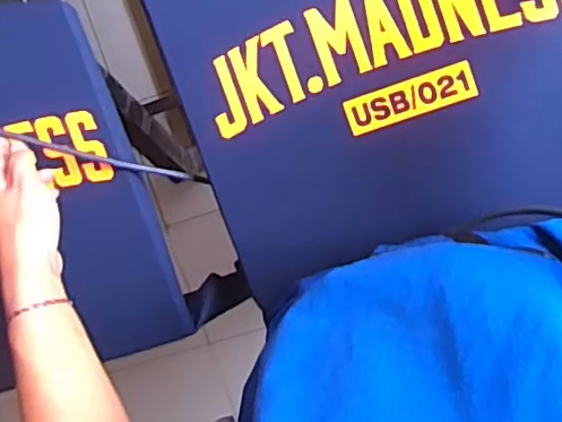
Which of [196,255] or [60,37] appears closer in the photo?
[60,37]

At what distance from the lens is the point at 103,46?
1599mm

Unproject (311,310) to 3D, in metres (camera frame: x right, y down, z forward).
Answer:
(0.023, 0.069, 0.464)

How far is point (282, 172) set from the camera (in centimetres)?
60.3

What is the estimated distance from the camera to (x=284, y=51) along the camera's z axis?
1.892 ft

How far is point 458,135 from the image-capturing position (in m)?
0.569

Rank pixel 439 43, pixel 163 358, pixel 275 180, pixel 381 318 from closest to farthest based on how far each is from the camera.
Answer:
pixel 381 318, pixel 439 43, pixel 275 180, pixel 163 358

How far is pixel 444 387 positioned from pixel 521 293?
71mm

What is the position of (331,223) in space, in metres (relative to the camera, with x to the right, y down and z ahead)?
(0.049, 0.010, 0.604)

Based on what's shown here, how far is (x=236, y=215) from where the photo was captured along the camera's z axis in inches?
24.31

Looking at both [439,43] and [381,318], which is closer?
[381,318]

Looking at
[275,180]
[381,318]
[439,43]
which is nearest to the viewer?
[381,318]

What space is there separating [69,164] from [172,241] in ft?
3.263

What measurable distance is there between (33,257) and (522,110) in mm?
433

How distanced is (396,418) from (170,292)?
0.350 meters

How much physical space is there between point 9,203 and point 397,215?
0.334 meters

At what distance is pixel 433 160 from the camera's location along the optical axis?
0.579m

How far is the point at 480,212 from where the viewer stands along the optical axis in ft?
1.908

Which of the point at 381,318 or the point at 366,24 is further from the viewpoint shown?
the point at 366,24

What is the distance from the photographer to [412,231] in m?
0.598

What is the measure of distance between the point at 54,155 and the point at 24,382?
23.9cm

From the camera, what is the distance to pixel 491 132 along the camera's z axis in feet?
1.845

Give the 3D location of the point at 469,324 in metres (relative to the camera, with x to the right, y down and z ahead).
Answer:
(0.106, 0.062, 0.359)
